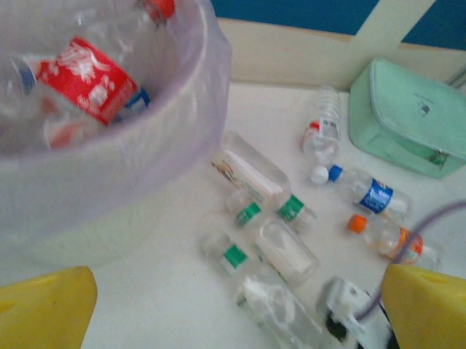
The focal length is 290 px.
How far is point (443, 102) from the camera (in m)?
0.639
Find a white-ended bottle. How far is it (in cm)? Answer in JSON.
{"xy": [358, 188], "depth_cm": 51.5}
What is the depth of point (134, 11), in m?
0.266
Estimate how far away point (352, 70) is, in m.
0.694
